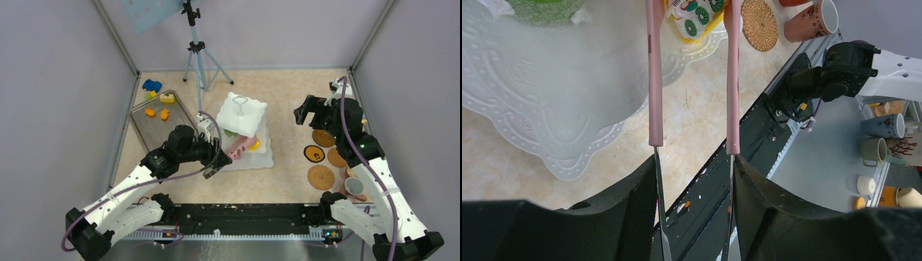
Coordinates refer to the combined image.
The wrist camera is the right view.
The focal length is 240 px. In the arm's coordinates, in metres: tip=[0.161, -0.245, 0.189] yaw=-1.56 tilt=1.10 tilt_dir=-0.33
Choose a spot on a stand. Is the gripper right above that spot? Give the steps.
Stand: pixel (543, 82)
Where the gripper would land: (618, 159)
Error right in the picture: about -0.085 m
Error up in the picture: about 0.045 m
Picture right, in the arm's axes = (cos(yaw), sin(yaw)) = (cos(-1.56), sin(-1.56)) = (0.011, -1.000)
Picture up, in the arm's axes = (-sin(yaw), cos(yaw)) = (1.000, 0.011)
Move = error right * picture right + error up * picture up = -0.085 * (0.011, -1.000) + 0.045 * (1.000, 0.011) = (0.044, 0.085) m
New position = tip + move = (0.161, -0.245) + (0.044, 0.085) = (0.205, -0.160) m
Length of the move = sqrt(0.044^2 + 0.085^2) = 0.096 m
Lined up (within 0.02 m)? 0.096 >= 0.02, so no
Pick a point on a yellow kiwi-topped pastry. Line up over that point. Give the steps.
Yellow kiwi-topped pastry: pixel (695, 19)
Where the gripper would land: (618, 159)
Error right in the picture: about -0.001 m
Error up in the picture: about 0.096 m
Picture right, in the arm's axes = (cos(yaw), sin(yaw)) = (cos(-1.56), sin(-1.56)) = (0.011, -1.000)
Picture up, in the arm's axes = (-sin(yaw), cos(yaw)) = (1.000, 0.011)
Move = error right * picture right + error up * picture up = -0.001 * (0.011, -1.000) + 0.096 * (1.000, 0.011) = (0.096, 0.002) m
New position = tip + move = (0.161, -0.245) + (0.096, 0.002) = (0.257, -0.243) m
Length of the move = sqrt(0.096^2 + 0.002^2) = 0.096 m
Lined up before moving (within 0.02 m)? 0.096 >= 0.02, so no
